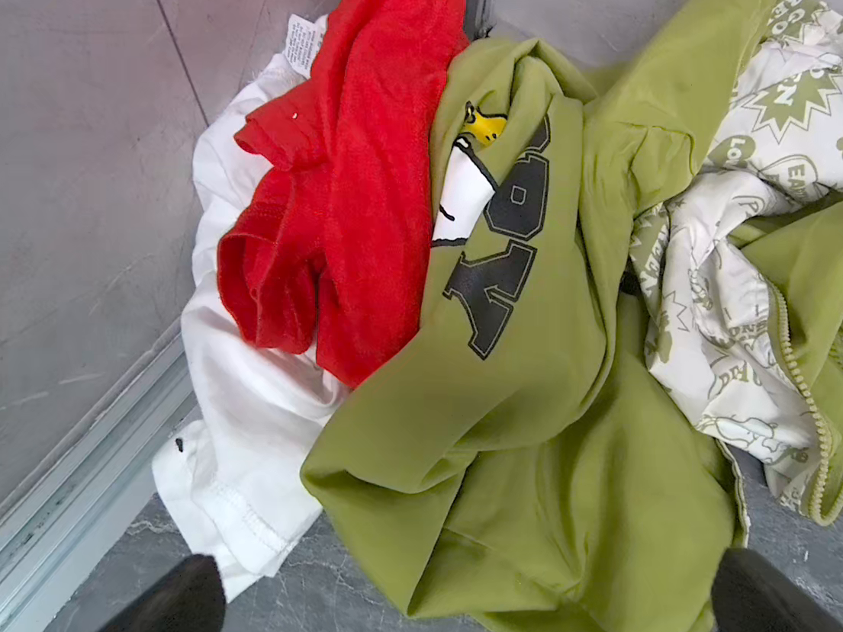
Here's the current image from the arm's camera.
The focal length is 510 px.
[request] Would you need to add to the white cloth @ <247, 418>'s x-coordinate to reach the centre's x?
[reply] yes
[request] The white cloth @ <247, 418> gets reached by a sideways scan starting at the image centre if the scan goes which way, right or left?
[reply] left
